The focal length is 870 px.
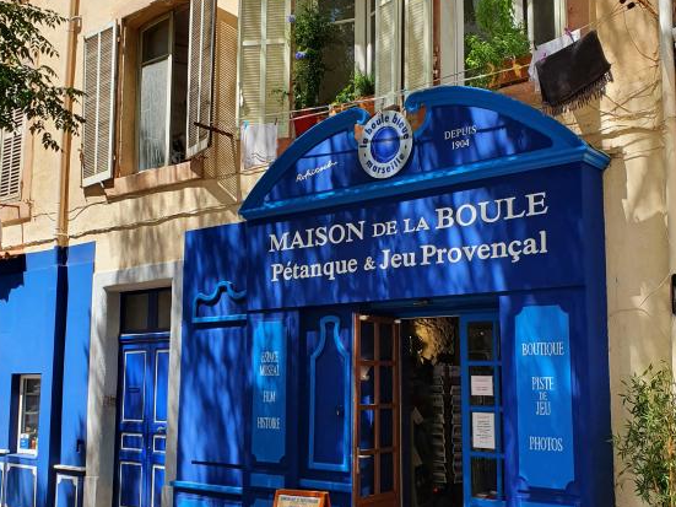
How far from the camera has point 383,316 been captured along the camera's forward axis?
8.23 metres

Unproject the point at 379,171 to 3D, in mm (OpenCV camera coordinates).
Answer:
(372, -732, 7744)

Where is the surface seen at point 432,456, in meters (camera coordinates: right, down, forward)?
(0.93, 2.00, 8.56)

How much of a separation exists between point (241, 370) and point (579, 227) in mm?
3984

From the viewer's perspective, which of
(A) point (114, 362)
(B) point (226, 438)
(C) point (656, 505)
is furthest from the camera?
(A) point (114, 362)

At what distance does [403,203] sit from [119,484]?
535 cm

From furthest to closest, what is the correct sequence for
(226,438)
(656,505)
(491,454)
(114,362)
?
1. (114,362)
2. (226,438)
3. (491,454)
4. (656,505)

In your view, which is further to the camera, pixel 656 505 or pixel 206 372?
pixel 206 372

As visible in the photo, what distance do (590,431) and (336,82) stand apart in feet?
14.8

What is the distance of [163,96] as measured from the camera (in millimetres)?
10716

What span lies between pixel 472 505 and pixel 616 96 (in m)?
3.48

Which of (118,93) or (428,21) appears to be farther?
(118,93)

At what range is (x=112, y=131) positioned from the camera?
10781mm

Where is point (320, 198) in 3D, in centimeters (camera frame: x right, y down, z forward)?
(-16, -51, 805)

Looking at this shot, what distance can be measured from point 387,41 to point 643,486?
453cm

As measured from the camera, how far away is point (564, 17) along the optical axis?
7151mm

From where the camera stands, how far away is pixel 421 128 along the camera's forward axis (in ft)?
24.6

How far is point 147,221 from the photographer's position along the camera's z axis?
10.2m

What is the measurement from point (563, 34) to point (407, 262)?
2.26 m

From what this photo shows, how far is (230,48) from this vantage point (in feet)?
31.6

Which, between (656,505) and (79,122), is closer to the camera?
(656,505)

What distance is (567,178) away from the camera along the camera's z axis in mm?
6510

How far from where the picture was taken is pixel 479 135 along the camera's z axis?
23.3 feet
